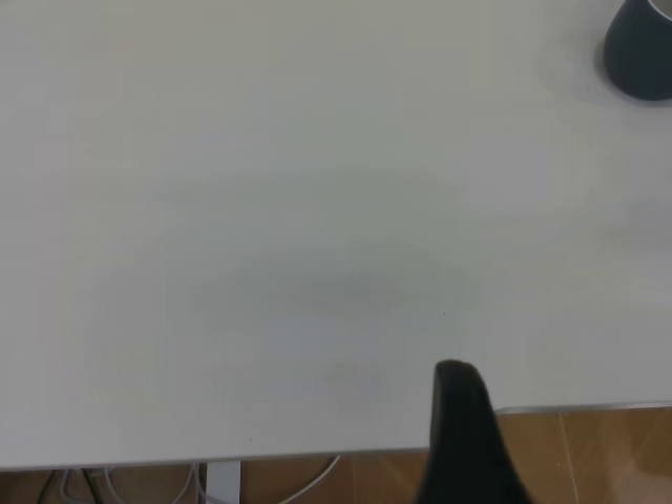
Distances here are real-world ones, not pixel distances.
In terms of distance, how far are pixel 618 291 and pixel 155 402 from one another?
0.34 m

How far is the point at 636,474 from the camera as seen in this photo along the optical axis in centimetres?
117.4

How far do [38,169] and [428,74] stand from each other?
326 mm

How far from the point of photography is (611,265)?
486 mm

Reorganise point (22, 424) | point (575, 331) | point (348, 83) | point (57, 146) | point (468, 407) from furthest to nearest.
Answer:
point (348, 83), point (57, 146), point (575, 331), point (22, 424), point (468, 407)

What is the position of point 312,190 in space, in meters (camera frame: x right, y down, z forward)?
(-0.024, -0.054, 0.504)

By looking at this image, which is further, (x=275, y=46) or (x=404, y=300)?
(x=275, y=46)

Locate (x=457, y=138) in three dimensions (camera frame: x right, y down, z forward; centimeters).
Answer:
(9.4, -10.0, 52.8)

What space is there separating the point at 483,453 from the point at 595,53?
0.56 m

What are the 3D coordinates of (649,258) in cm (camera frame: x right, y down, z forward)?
(23.1, -0.1, 48.9)

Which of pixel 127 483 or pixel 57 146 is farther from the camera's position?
pixel 127 483

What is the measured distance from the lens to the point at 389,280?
0.47 m

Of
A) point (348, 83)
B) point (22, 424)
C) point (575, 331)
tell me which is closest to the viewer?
point (22, 424)

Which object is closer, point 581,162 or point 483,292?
point 483,292

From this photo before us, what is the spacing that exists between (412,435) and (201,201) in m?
0.23

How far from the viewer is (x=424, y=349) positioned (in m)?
0.45

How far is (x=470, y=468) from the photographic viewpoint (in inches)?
3.52

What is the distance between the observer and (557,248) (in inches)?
19.29

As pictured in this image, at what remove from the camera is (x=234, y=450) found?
42.2cm

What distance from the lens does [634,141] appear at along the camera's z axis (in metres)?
0.53

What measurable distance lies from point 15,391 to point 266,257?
0.623ft

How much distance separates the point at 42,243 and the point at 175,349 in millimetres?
132

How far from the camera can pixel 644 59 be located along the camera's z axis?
1.717 ft
